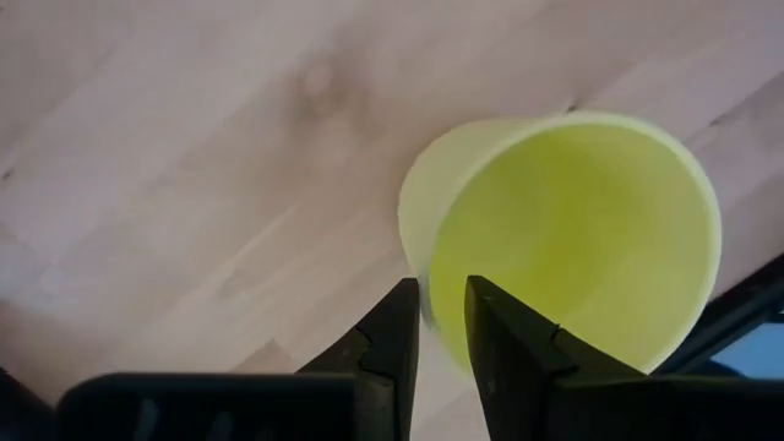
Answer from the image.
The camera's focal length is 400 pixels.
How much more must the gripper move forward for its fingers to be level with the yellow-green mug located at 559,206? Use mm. 71 millimeters.
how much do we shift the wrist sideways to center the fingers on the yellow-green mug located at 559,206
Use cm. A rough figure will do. Right by 6 centimeters.
